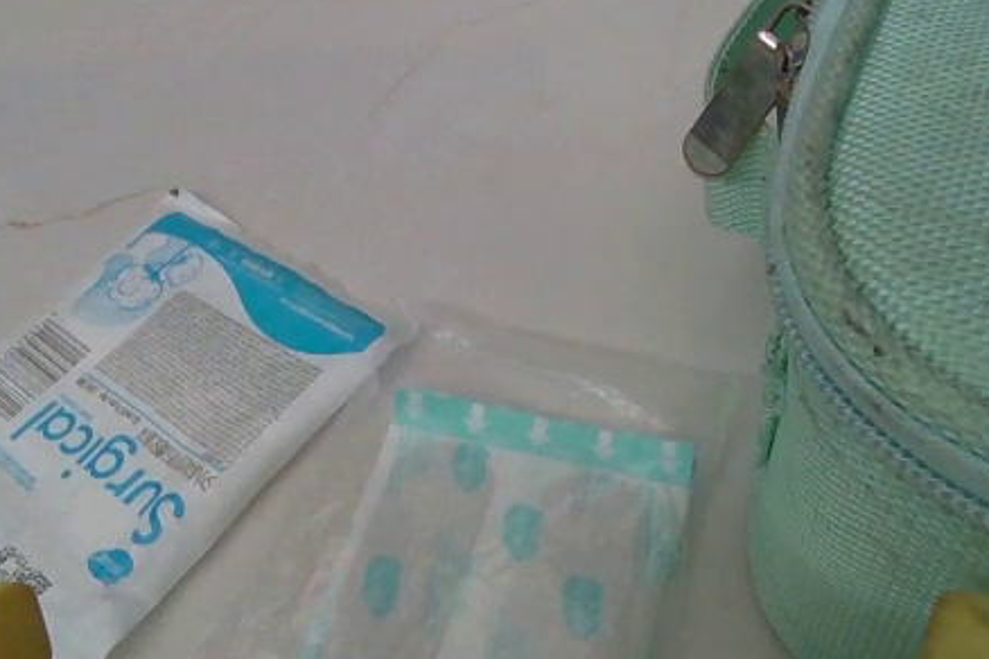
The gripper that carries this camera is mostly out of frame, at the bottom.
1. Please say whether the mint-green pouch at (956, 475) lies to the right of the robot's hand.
Yep
